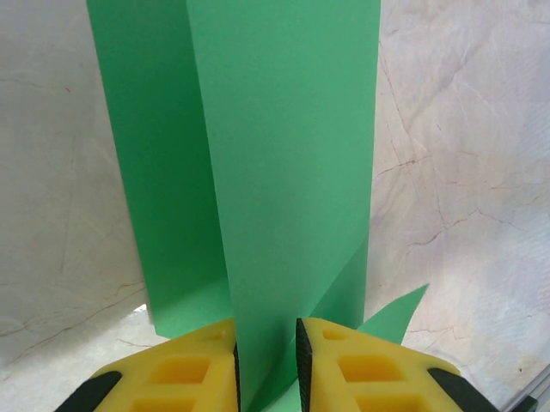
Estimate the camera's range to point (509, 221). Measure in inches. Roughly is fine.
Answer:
approximately 10 inches
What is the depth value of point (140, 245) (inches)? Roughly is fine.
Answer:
approximately 4 inches
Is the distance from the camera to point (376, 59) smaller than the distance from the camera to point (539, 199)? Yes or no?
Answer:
yes
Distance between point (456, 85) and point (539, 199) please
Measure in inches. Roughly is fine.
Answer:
approximately 7 inches
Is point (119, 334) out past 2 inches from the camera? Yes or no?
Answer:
yes
